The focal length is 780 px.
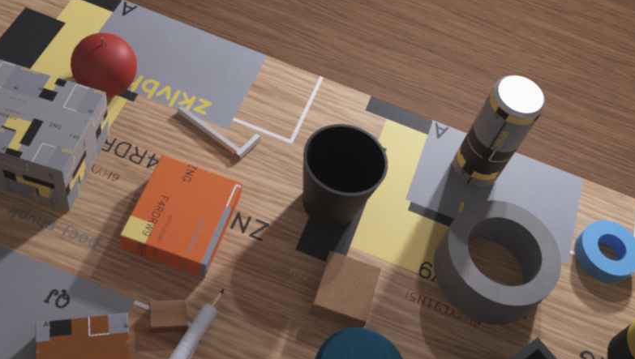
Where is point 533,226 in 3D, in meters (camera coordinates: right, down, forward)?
(0.217, 0.047, 0.788)

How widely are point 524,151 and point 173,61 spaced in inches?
42.14

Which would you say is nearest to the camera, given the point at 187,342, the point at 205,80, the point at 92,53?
the point at 187,342

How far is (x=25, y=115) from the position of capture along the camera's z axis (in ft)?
2.394

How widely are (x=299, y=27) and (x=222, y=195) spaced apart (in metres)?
1.131

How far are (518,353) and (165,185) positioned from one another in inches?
14.45

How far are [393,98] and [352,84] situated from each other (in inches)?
3.87

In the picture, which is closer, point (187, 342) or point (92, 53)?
point (187, 342)

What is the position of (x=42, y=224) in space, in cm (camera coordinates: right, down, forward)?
(-26.4, 4.4, 75.0)

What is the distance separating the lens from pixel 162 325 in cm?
70.1

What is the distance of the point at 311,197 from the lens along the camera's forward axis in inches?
30.16

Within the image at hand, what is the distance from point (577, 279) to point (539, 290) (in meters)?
0.094

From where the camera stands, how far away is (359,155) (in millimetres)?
793

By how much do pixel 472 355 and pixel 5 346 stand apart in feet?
1.406

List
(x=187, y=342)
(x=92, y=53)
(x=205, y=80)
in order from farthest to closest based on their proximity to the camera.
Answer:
1. (x=205, y=80)
2. (x=92, y=53)
3. (x=187, y=342)

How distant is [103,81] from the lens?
799mm

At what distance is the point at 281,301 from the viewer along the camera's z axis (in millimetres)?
750

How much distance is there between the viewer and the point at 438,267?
0.785 metres

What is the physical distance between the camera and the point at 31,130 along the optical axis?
722 millimetres

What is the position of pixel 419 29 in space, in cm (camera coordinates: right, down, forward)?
(24.8, -36.4, 190.1)

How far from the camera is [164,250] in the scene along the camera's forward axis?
72.7cm
